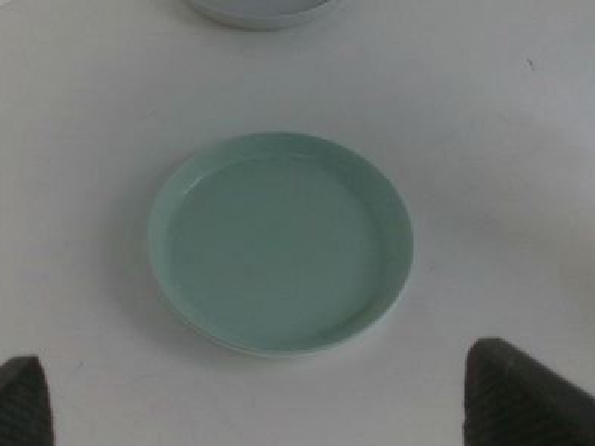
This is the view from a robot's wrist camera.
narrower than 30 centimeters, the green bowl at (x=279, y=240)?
Yes.
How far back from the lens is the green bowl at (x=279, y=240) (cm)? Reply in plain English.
The green bowl at (x=279, y=240) has a depth from the camera of 48.6 centimeters.
